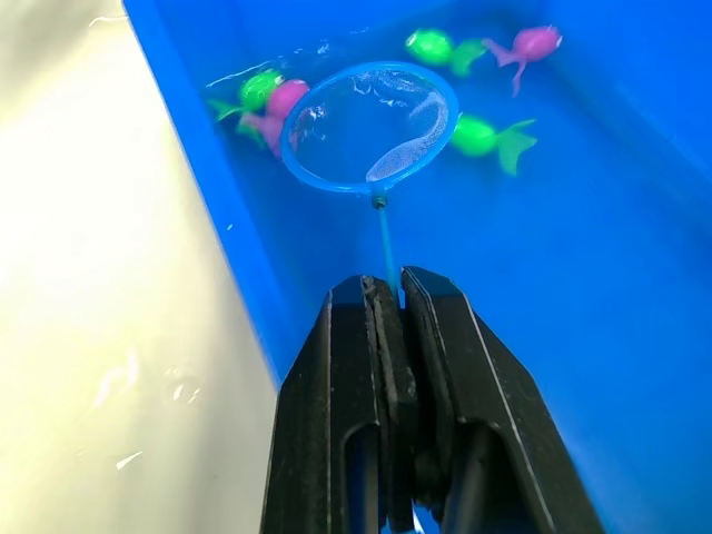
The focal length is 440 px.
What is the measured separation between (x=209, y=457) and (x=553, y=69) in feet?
0.79

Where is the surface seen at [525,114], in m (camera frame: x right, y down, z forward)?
(0.080, -0.071, 0.205)

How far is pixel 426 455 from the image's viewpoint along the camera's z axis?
63mm

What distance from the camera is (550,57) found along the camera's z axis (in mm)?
218

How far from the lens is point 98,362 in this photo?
0.20 m

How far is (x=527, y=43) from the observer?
210 mm

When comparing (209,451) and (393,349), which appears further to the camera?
(209,451)

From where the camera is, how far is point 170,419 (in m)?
0.18

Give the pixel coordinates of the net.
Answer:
[369,126]

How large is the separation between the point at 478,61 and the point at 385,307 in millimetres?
193

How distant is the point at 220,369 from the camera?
0.619 feet

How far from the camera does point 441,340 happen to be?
6.5 cm

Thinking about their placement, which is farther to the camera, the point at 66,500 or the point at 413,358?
the point at 66,500

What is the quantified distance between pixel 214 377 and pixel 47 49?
28.3 centimetres

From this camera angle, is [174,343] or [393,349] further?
[174,343]

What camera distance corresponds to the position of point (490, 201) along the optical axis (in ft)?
0.61

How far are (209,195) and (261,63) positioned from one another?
0.13 meters

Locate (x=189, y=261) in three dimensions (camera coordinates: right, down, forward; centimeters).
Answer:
(-8.2, -0.1, 21.3)
